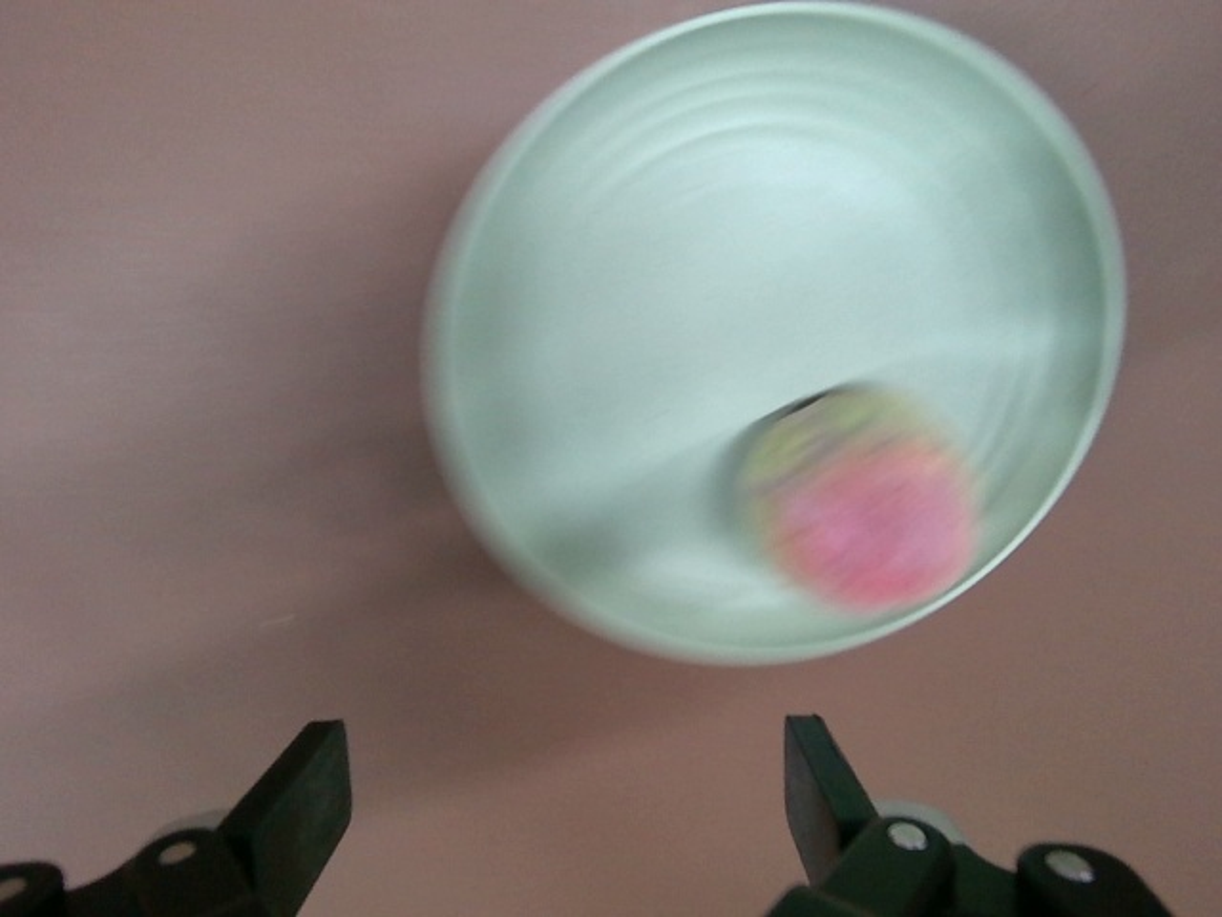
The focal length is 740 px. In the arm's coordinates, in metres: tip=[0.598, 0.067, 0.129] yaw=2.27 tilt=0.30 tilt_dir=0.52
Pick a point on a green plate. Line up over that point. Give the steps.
Green plate: at (629, 247)
Spot straight below the gripper: (600, 484)
Error right in the image: about 0.012 m
Error up in the image: about 0.087 m
Image right, in the arm's axes = (cos(yaw), sin(yaw)) = (cos(2.27), sin(2.27)) = (-0.644, 0.765)
Image up, in the arm's axes = (-sin(yaw), cos(yaw)) = (-0.765, -0.644)
Move = error right * image right + error up * image up = 0.012 * (-0.644, 0.765) + 0.087 * (-0.765, -0.644) = (-0.074, -0.047) m
Goal = tip + move = (0.598, 0.067) + (-0.074, -0.047) = (0.524, 0.020) m
Distance to move = sqrt((-0.074)^2 + (-0.047)^2) = 0.088 m
Lined up already (within 0.02 m)? 0.088 >= 0.02, so no
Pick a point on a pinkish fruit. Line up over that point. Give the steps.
Pinkish fruit: at (869, 509)
Spot straight below the gripper: (600, 484)
Error right in the image: about 0.087 m
Error up in the image: about 0.013 m, ignoring height (the point only appears below the landing spot because of the viewpoint)
Image right, in the arm's axes = (cos(yaw), sin(yaw)) = (cos(2.27), sin(2.27)) = (-0.644, 0.765)
Image up, in the arm's axes = (-sin(yaw), cos(yaw)) = (-0.765, -0.644)
Move = error right * image right + error up * image up = 0.087 * (-0.644, 0.765) + 0.013 * (-0.765, -0.644) = (-0.066, 0.058) m
Goal = tip + move = (0.598, 0.067) + (-0.066, 0.058) = (0.532, 0.125) m
Distance to move = sqrt((-0.066)^2 + 0.058^2) = 0.088 m
Lined up already (within 0.02 m)? 0.088 >= 0.02, so no
